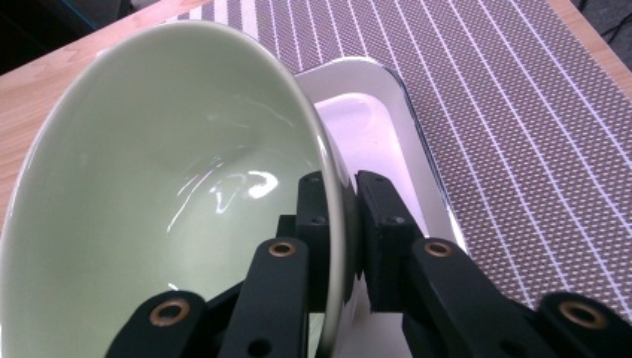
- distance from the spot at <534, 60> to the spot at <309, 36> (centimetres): 12.2
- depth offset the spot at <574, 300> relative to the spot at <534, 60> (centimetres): -9.0
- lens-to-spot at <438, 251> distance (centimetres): 6.9
